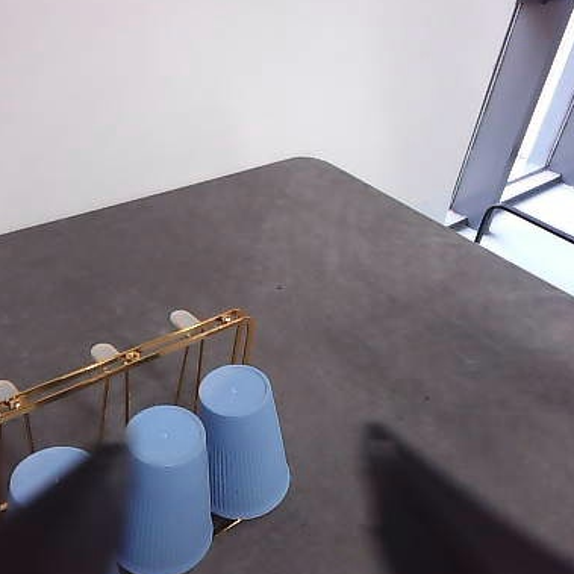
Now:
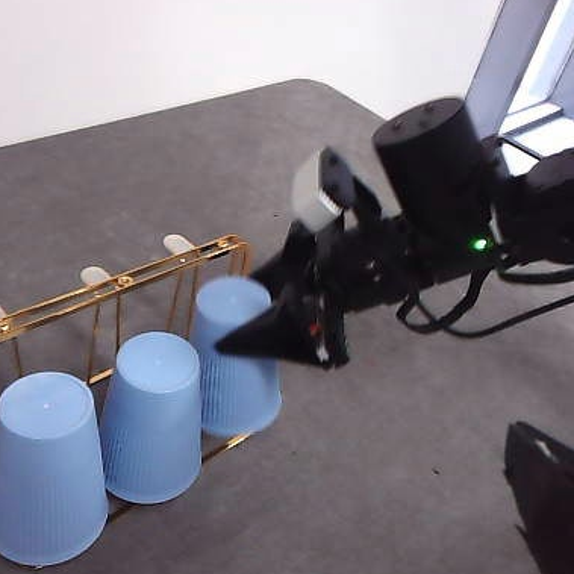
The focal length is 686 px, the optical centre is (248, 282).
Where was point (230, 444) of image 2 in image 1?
[240, 518]
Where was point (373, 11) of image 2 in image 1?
[367, 92]
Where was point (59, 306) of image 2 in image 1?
[70, 382]
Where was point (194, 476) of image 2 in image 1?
[205, 550]
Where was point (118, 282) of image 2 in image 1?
[126, 357]
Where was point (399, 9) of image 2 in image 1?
[392, 89]
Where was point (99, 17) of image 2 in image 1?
[107, 108]
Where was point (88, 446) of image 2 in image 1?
hidden
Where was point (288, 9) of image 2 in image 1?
[286, 93]
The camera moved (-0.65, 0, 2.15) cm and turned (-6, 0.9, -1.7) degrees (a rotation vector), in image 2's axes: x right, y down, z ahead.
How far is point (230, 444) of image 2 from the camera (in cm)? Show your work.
Same point in image 1: (240, 518)
Lens distortion: small
Corrected for the turn = (240, 518) rotated by (6, -0.9, 1.7) degrees = (224, 440)
Disparity in x = 224 − 230 = -6 px, too small to triangulate
Depth by eye ≈ 60.9 cm
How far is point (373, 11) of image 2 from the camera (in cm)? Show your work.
Same point in image 1: (367, 92)
Lens distortion: small
Corrected for the turn = (367, 92) rotated by (6, -0.9, 1.7) degrees = (367, 16)
Disparity in x = 367 − 373 = -6 px, too small to triangulate
Depth by eye ≈ 129.0 cm
